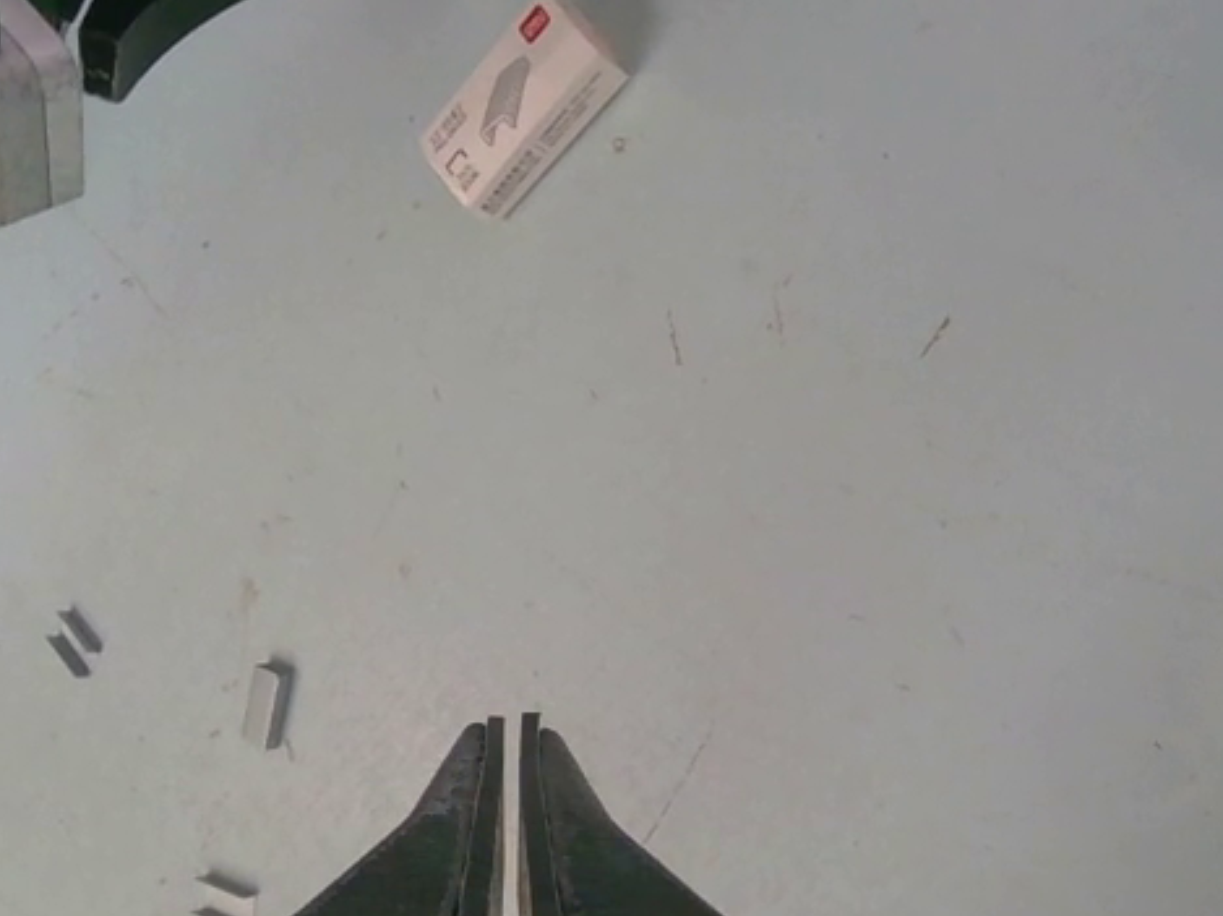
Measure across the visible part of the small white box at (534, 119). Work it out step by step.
Physical span ≈ 3.1 cm
Edges: (478, 72), (565, 146)
Apparent span = √((565 - 478)² + (146 - 72)²) = 114 px
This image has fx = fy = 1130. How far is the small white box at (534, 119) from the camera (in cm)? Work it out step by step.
Depth = focal length × physical span / apparent span = 1130 × 3.1 / 114 = 30.7 cm
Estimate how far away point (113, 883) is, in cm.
42.9
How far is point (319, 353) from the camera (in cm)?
36.9
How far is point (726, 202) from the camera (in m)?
0.287
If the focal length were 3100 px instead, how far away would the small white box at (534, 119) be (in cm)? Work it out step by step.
Depth = focal length × physical span / apparent span = 3100 × 3.1 / 114 = 84.3 cm
